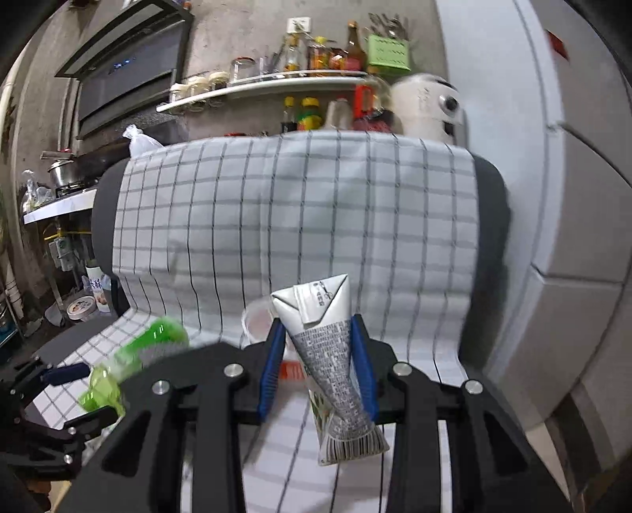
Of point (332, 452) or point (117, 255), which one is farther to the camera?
point (117, 255)

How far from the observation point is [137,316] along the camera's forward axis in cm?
42.9

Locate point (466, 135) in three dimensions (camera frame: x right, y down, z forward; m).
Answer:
(0.450, -0.390, 0.544)

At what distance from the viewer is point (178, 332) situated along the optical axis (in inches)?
12.48

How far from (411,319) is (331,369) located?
0.29 m

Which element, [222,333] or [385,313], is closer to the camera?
[385,313]

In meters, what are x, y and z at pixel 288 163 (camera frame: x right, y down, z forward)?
(-0.041, -0.155, 0.345)

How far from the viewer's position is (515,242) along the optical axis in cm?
37.7

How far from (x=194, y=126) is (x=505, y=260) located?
1.12 meters

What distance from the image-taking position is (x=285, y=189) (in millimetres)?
347

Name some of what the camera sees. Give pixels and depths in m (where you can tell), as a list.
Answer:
- grey fridge (573, 197)
- flattened white milk carton (328, 347): 0.106 m

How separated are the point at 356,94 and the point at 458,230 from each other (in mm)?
430

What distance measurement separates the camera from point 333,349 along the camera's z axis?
0.346 feet

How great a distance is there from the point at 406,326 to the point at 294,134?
362 mm

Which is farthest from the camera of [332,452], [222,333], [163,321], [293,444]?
[222,333]

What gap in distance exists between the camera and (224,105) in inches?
28.60

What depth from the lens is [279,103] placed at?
704 millimetres

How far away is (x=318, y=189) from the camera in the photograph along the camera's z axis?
346 mm
